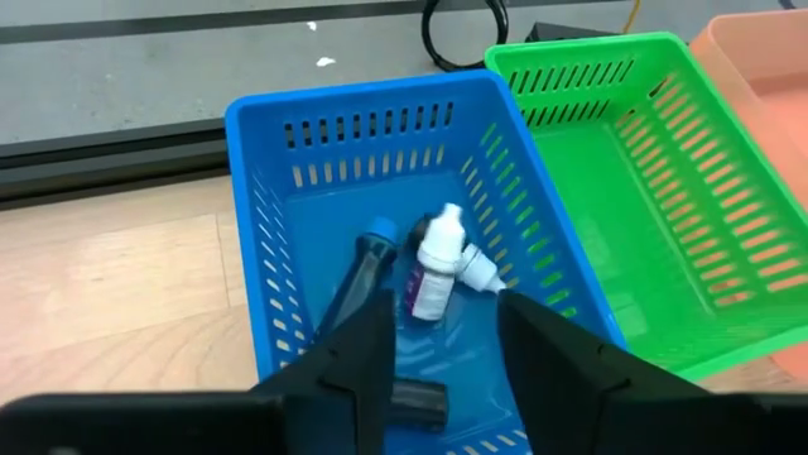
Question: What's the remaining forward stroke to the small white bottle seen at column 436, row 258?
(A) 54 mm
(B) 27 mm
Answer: A

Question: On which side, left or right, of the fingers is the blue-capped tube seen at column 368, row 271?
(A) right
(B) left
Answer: B

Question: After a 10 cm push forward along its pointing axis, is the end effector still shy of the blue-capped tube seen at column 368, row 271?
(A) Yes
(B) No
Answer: B

